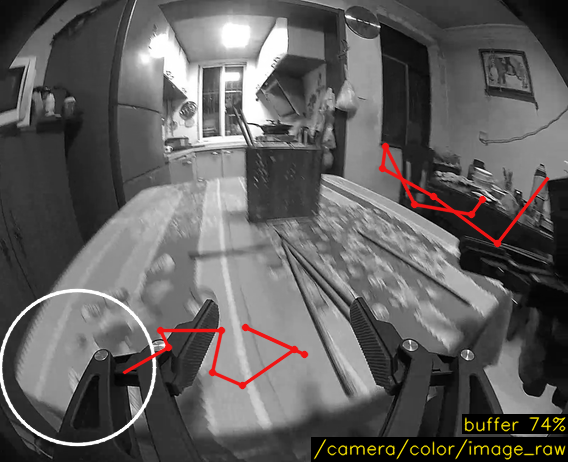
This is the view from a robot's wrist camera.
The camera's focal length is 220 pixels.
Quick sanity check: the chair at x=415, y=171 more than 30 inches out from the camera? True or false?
True
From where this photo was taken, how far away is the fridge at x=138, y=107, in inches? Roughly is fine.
The depth of the fridge at x=138, y=107 is 29 inches.
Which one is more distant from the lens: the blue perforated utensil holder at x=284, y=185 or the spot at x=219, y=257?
Of the blue perforated utensil holder at x=284, y=185 and the spot at x=219, y=257, the one sitting further away is the blue perforated utensil holder at x=284, y=185.
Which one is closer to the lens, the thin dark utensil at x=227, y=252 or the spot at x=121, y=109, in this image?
Checking the thin dark utensil at x=227, y=252 against the spot at x=121, y=109, the one with less depth is the thin dark utensil at x=227, y=252.
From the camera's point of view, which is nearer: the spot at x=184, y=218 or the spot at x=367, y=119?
From the camera's viewpoint, the closer of the spot at x=184, y=218 and the spot at x=367, y=119 is the spot at x=184, y=218.
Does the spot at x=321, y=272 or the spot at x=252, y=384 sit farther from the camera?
Comparing the spot at x=321, y=272 with the spot at x=252, y=384, the object at greater depth is the spot at x=321, y=272.
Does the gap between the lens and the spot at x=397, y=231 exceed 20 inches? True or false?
False
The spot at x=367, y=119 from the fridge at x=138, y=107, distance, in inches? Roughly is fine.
distance from the spot at x=367, y=119 to the fridge at x=138, y=107 is roughly 64 inches
